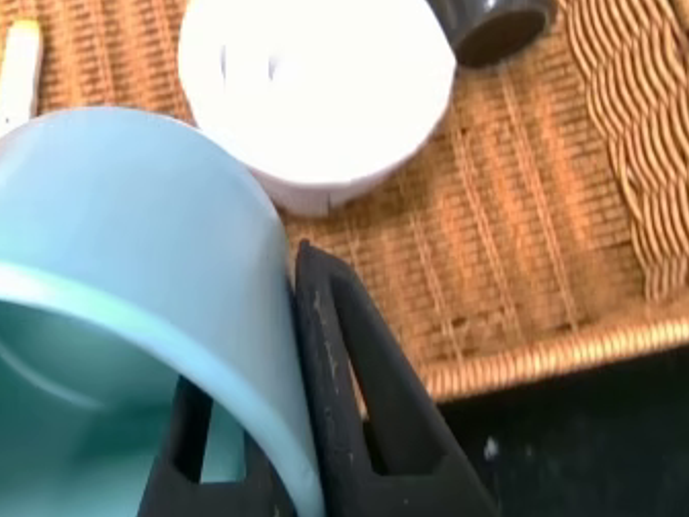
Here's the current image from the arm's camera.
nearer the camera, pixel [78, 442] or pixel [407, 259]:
Pixel [78, 442]
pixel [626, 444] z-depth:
29.6 centimetres
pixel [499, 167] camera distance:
30.7 centimetres
